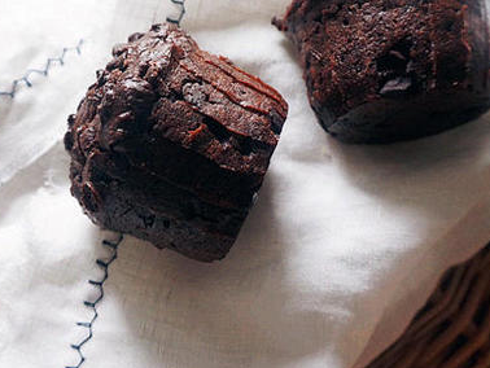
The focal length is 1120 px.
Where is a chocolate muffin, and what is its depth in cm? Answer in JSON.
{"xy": [174, 144], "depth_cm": 31.4}
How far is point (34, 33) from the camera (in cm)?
36.5
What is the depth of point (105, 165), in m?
0.32
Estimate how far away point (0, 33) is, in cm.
36.5
